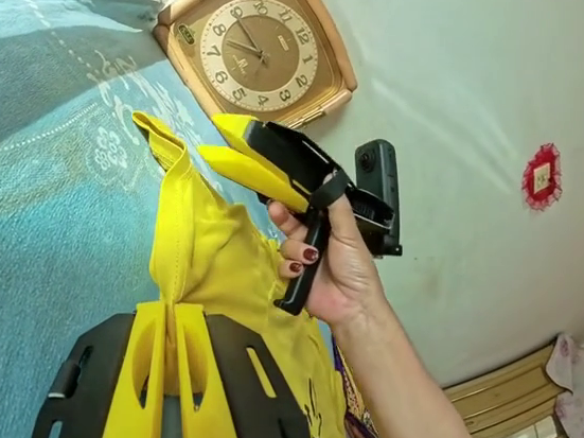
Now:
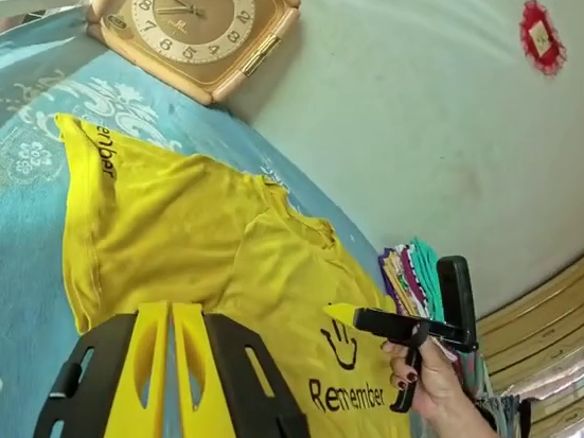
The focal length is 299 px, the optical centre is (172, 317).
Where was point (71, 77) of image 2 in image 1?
[140, 72]
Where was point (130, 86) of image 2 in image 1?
[185, 107]
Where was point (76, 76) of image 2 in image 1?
[144, 73]
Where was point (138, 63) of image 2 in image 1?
[189, 84]
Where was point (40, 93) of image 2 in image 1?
[117, 75]
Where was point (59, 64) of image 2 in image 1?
[132, 52]
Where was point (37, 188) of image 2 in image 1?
[115, 196]
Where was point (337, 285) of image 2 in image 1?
[312, 360]
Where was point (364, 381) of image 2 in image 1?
out of view
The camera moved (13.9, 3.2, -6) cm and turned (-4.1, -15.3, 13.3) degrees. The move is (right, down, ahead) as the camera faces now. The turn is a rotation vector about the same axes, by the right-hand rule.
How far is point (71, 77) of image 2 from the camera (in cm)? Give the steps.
Match in image 1: (140, 72)
Lens distortion: too large to triangulate
Depth by eye ≈ 41.2 cm
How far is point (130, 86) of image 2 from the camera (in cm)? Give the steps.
Match in image 1: (185, 107)
Lens distortion: too large to triangulate
Depth by eye ≈ 51.3 cm
